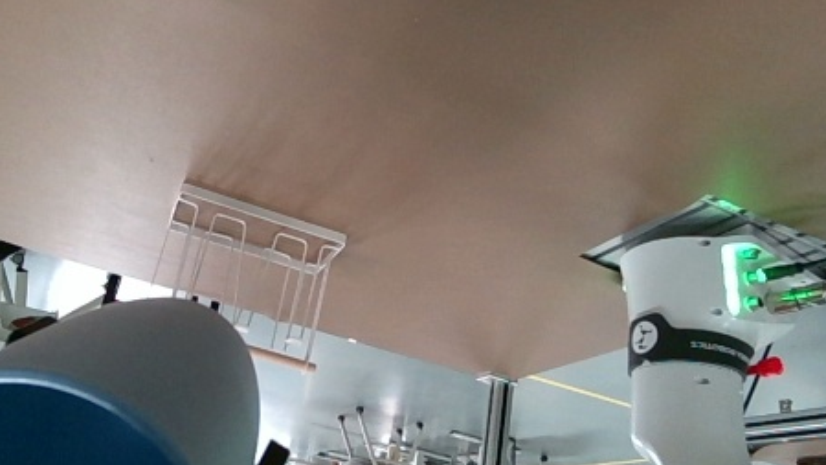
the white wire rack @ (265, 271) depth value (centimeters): 112.3
